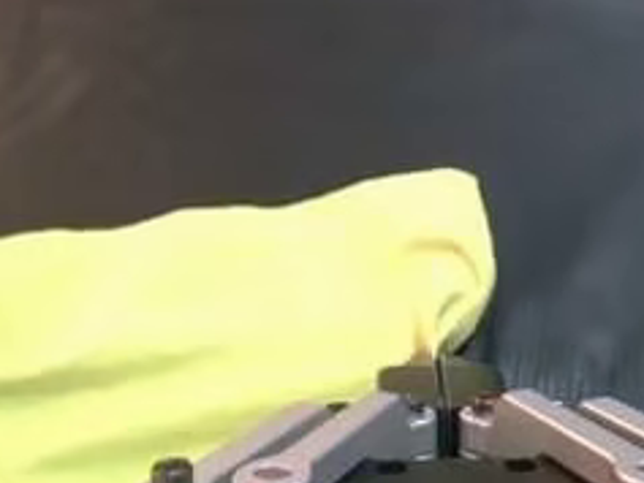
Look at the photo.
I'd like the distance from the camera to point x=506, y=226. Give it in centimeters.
26.4
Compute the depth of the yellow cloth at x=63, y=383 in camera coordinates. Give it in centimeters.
25.8
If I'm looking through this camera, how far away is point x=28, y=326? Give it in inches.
10.4
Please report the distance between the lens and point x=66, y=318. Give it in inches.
10.4
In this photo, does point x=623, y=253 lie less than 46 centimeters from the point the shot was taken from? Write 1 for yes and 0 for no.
1
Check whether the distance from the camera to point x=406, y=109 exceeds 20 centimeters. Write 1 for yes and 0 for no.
1
